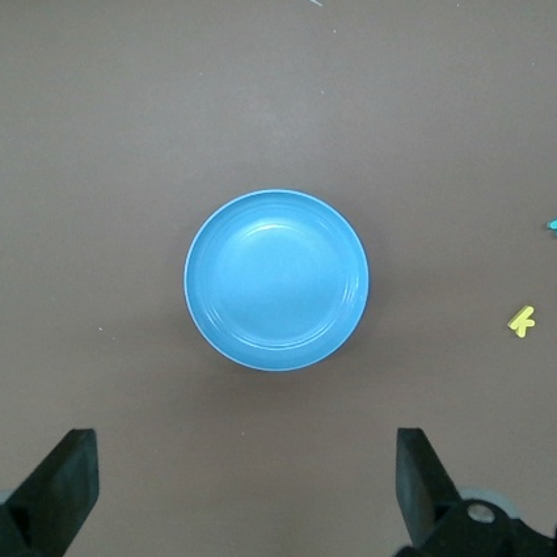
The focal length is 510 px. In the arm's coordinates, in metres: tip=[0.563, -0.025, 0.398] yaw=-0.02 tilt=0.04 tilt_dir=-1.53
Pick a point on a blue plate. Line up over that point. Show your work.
Blue plate: pixel (278, 274)
Going straight down, the gripper lands at: (270, 257)
Offset right in the picture ≈ 0.008 m
Offset up in the picture ≈ -0.020 m
Picture right, in the arm's axes = (cos(yaw), sin(yaw)) = (cos(-0.02), sin(-0.02)) = (1.000, -0.020)
Picture up, in the arm's axes = (-sin(yaw), cos(yaw)) = (0.020, 1.000)
Move = offset right · picture right + offset up · picture up = 0.008 · (1.000, -0.020) + (-0.020) · (0.020, 1.000) = (0.008, -0.020) m
New position = tip + move = (0.563, -0.025) + (0.008, -0.020) = (0.571, -0.045) m
Distance to move = √(0.008² + (-0.020)²) = 0.022 m
Lined up before moving (within 0.02 m)? 0.022 ≥ 0.02, so no
